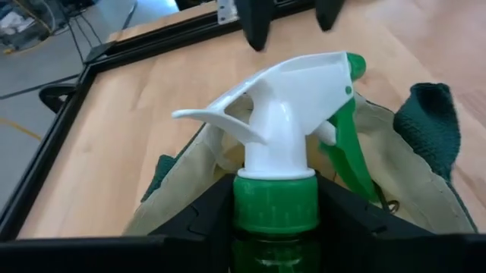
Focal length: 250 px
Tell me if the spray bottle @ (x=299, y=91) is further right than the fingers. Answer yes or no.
Yes.

